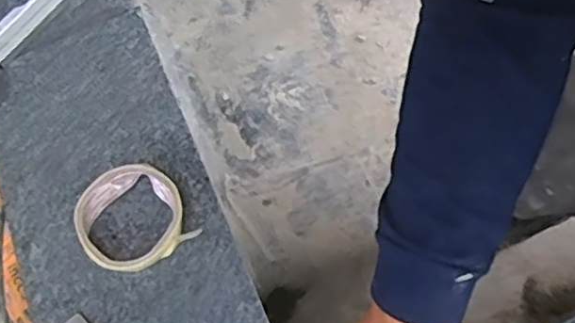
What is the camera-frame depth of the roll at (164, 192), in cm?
52.4
